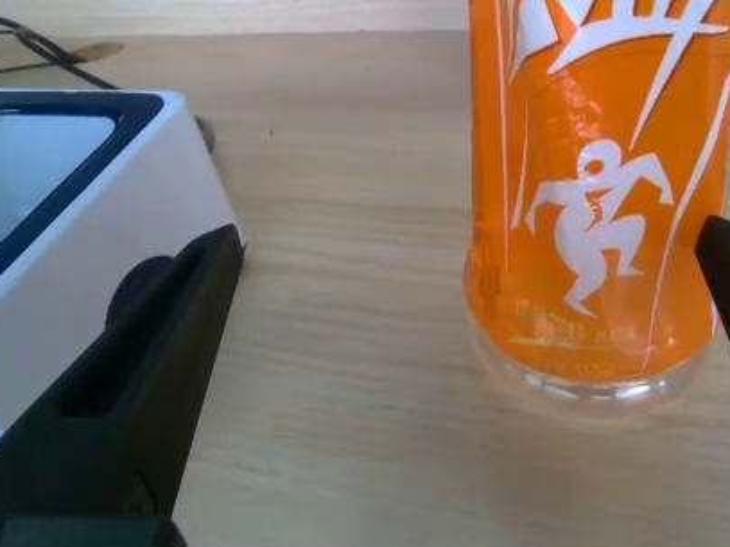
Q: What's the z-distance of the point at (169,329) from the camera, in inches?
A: 3.7
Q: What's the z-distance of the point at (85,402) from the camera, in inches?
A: 3.3
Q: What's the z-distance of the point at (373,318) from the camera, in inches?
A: 8.2
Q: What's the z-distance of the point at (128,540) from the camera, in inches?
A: 2.5
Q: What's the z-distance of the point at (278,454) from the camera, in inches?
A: 6.8
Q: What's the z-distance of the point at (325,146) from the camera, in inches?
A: 12.6
